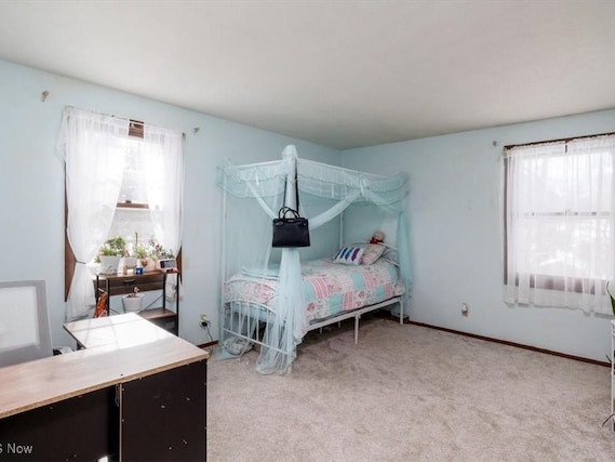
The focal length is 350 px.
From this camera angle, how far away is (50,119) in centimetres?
289

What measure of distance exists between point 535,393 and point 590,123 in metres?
2.72

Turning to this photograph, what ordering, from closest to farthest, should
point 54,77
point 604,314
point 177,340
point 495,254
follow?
point 177,340 → point 54,77 → point 604,314 → point 495,254

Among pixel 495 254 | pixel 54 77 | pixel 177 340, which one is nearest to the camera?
pixel 177 340

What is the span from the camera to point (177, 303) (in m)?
3.39

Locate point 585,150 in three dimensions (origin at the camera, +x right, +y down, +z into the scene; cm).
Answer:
(284, -81, 345)

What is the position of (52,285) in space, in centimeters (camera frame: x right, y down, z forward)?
(-209, 44, 293)

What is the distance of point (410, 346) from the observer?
12.9ft

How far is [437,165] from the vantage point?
4.60m

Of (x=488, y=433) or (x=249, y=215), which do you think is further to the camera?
(x=249, y=215)

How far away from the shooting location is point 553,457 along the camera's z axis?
6.79ft

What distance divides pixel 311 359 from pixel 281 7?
9.85 feet

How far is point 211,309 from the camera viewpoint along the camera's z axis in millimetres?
3929

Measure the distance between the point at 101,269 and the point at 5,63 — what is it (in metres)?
1.71

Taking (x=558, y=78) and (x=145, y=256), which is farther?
(x=145, y=256)

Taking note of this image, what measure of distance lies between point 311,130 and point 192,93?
1.63 meters

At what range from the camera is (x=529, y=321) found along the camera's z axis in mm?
3887

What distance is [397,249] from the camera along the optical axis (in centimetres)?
482

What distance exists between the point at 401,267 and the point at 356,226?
3.45ft

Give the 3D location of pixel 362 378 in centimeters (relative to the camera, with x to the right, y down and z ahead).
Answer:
(50, 133, 312)

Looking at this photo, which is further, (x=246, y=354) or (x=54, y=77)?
(x=246, y=354)

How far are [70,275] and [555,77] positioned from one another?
167 inches

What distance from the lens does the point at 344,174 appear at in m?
3.75
